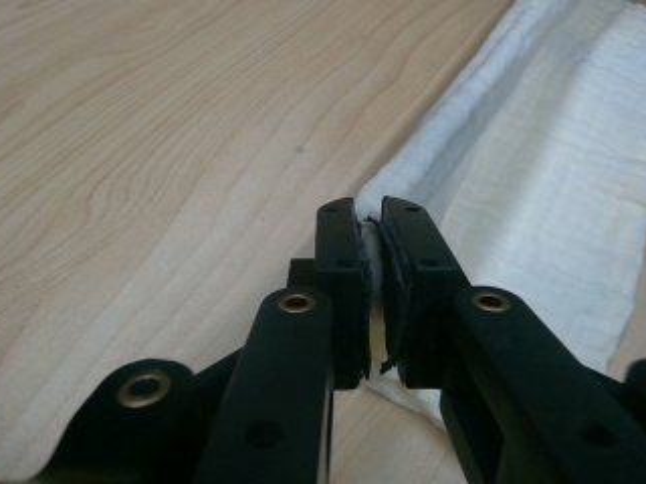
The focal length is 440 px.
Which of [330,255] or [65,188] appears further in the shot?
[65,188]

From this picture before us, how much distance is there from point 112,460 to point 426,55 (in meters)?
0.246

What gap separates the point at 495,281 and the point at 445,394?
10.4 cm

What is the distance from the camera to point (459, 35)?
25.2cm

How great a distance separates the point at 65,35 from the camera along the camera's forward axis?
23.9cm

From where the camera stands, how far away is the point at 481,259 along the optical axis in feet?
0.578

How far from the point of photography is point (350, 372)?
0.084 metres

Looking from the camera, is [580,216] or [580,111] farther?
[580,111]

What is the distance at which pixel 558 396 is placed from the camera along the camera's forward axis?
0.174 feet

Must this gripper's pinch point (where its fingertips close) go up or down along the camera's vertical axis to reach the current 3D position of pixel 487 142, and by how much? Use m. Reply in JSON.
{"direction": "up", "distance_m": 0.050}

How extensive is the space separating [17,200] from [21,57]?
92 mm

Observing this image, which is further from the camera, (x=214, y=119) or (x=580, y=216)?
(x=214, y=119)

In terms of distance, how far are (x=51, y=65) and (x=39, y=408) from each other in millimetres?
172

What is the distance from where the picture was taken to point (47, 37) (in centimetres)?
23.7

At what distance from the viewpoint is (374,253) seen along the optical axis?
10.8cm

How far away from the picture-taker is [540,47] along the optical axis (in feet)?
0.782

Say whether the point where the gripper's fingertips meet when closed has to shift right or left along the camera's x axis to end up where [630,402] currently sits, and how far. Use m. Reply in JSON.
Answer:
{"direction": "right", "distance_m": 0.028}

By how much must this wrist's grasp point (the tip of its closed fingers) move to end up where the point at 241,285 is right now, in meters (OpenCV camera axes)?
(-0.045, 0.015, 0.061)

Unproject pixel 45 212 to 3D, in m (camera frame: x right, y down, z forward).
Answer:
(-0.116, -0.012, 0.186)

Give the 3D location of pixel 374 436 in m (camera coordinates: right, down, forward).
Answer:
(0.018, 0.066, 0.147)

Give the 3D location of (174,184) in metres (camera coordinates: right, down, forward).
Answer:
(-0.065, -0.025, 0.194)

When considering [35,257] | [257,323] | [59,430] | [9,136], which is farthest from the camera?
[9,136]

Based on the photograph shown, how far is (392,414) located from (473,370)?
9.4cm

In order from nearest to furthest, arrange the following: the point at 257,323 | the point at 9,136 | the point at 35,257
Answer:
the point at 257,323
the point at 35,257
the point at 9,136

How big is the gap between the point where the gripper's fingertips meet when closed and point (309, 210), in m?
0.083

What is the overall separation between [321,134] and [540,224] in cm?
10.7

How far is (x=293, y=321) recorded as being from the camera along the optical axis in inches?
2.78
